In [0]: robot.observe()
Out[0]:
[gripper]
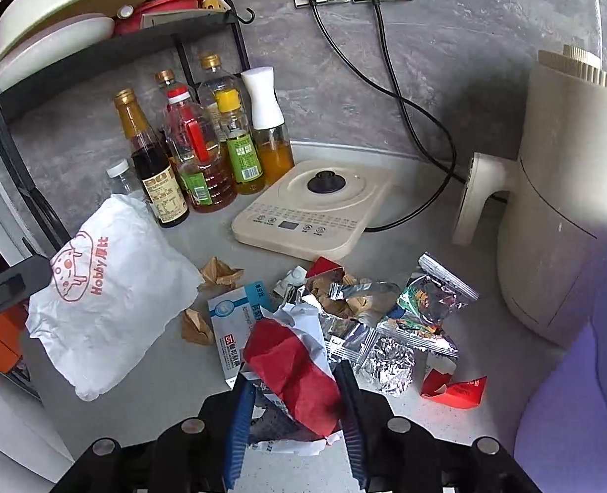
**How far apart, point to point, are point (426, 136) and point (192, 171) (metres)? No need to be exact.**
0.36 metres.

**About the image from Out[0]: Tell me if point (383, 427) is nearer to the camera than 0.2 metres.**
Yes.

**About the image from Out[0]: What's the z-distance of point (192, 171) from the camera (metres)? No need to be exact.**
0.46 metres.

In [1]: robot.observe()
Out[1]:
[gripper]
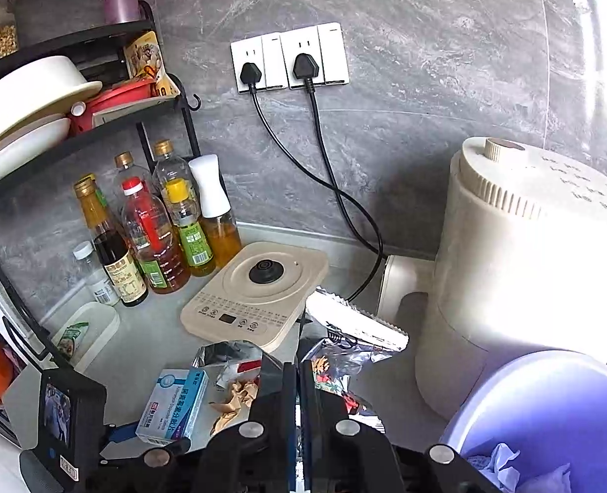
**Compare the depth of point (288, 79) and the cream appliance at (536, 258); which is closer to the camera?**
The cream appliance at (536, 258).

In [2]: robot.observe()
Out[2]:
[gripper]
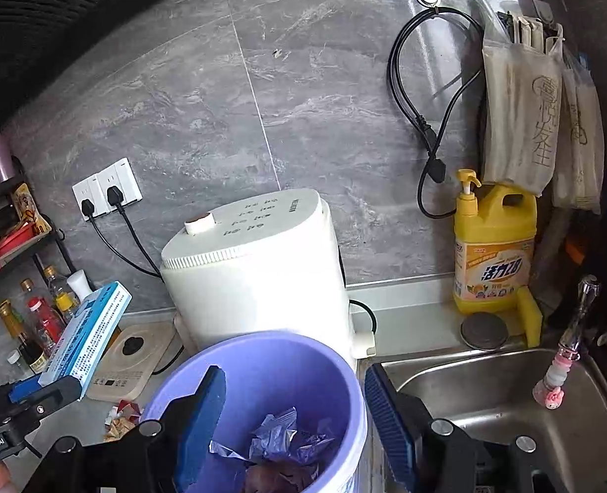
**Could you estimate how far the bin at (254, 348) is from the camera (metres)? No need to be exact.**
0.29 metres.

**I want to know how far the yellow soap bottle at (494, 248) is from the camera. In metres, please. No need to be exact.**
0.39 metres.

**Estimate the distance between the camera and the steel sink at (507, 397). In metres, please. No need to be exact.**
0.40 metres.

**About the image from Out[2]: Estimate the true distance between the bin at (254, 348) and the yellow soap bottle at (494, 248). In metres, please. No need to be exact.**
0.37 metres.

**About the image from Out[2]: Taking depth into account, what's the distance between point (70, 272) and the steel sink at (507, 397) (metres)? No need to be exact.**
0.99 metres.

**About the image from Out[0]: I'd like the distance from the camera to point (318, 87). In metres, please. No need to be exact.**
0.45 metres.

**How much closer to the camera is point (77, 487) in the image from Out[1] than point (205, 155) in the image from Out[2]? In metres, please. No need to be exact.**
0.36 metres.

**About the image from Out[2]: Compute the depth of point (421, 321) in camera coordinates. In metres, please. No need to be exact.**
0.49 metres.

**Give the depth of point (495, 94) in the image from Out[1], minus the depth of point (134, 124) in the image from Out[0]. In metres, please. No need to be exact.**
-0.10 metres.

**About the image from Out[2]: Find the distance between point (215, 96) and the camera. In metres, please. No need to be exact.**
0.43 metres.

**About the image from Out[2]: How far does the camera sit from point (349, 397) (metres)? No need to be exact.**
0.20 metres.

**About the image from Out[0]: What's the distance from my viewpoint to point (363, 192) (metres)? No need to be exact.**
0.42 metres.

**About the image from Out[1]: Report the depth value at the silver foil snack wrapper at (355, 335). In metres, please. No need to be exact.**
0.13 metres.

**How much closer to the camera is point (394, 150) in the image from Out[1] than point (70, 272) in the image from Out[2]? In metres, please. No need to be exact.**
0.22 metres.

